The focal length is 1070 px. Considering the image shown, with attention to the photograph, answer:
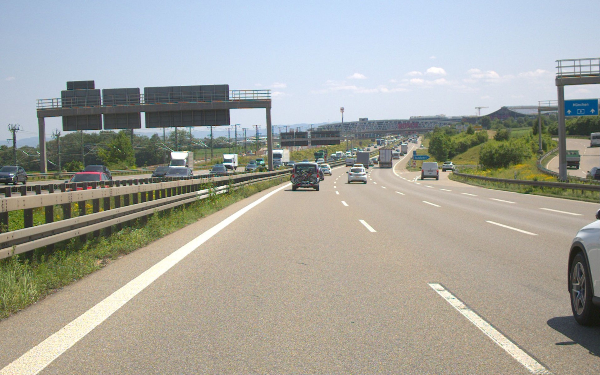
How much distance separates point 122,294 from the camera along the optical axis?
517 inches

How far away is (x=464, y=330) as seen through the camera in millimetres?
10424

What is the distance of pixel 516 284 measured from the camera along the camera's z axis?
14726 mm

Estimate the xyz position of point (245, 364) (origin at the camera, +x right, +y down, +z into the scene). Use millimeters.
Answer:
(-418, 1438, 8553)

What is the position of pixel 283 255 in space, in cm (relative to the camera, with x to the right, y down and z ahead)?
(-25, 128, 1929)

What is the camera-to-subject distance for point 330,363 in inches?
339

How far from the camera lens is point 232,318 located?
11195 millimetres

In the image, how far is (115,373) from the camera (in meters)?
8.13

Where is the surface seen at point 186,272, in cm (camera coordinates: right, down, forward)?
(-167, 132, 1601)

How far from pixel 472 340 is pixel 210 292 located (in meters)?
4.56

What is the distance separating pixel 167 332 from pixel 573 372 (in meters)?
3.80

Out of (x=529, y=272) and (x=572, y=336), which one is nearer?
(x=572, y=336)

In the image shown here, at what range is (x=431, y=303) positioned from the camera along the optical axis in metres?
12.5

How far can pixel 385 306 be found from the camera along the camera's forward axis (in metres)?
12.3

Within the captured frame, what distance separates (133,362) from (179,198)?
21.5m

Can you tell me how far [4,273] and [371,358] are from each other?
535cm

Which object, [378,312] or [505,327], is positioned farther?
[378,312]

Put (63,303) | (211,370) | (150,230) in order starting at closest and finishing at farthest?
(211,370) → (63,303) → (150,230)

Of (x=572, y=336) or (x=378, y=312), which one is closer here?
(x=572, y=336)

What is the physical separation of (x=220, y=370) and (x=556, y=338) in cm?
350

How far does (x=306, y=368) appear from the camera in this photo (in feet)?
27.6

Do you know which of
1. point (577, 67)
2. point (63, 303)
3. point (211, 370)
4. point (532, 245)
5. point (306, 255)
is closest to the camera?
point (211, 370)

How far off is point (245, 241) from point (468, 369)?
48.5 ft
